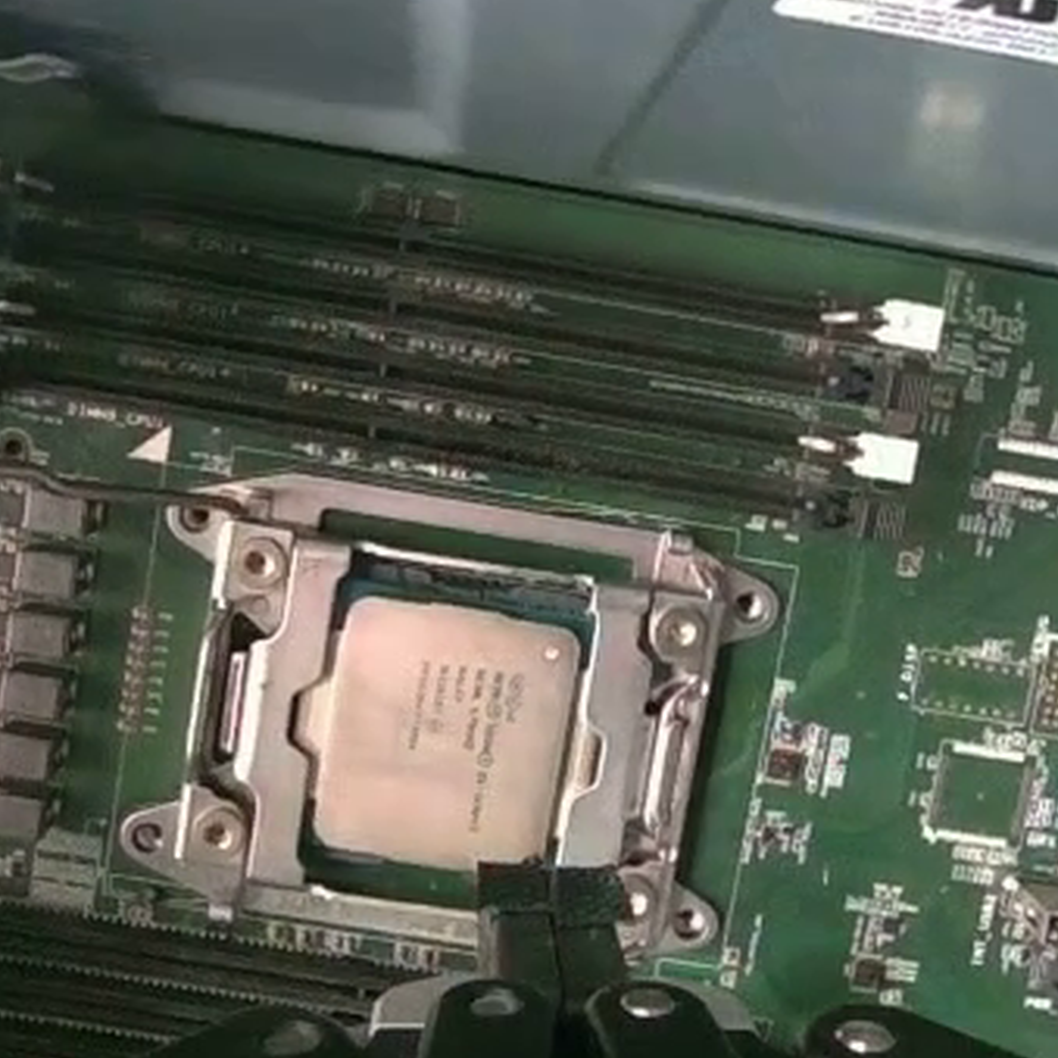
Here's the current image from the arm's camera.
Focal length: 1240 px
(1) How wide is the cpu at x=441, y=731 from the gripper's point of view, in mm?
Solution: Roughly 44 millimetres.
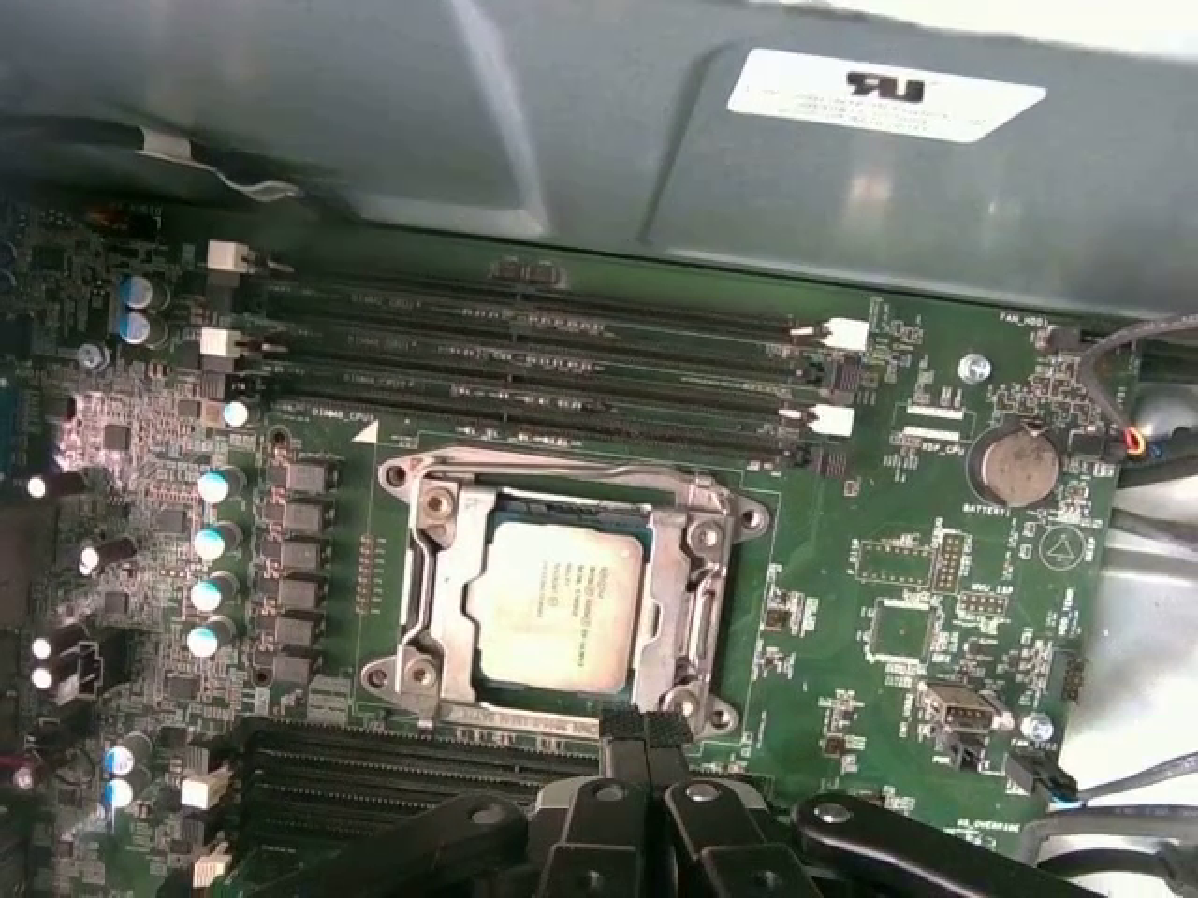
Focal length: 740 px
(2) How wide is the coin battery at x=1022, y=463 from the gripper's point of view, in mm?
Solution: Roughly 23 millimetres.
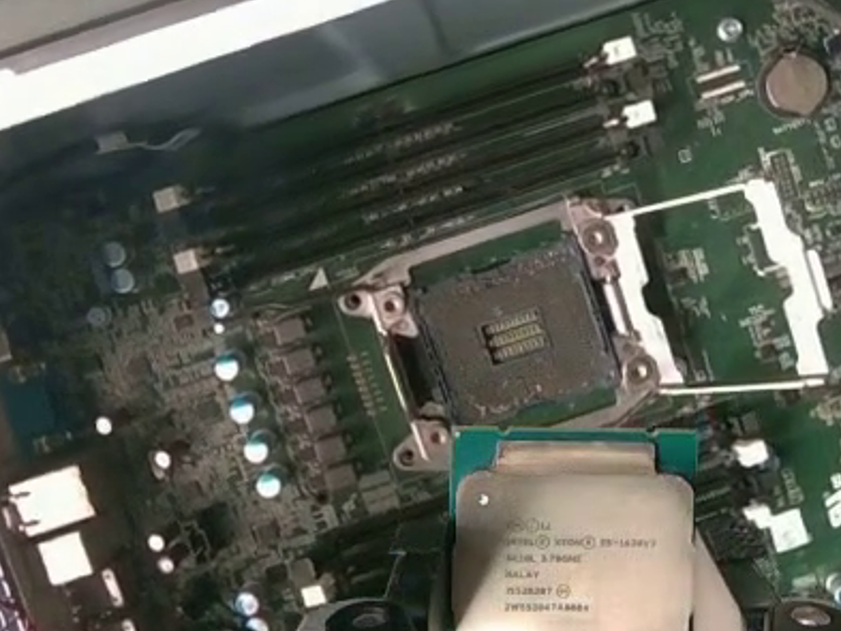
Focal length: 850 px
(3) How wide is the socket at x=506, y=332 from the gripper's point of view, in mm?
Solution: Roughly 59 millimetres.
